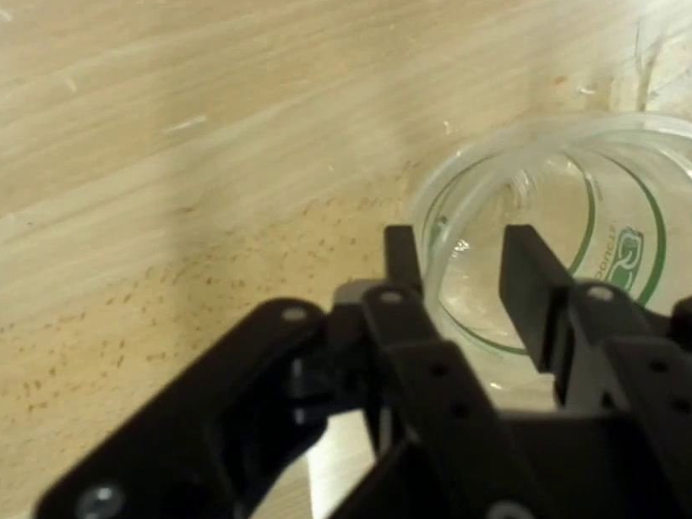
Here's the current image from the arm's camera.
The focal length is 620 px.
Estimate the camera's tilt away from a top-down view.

~21°.

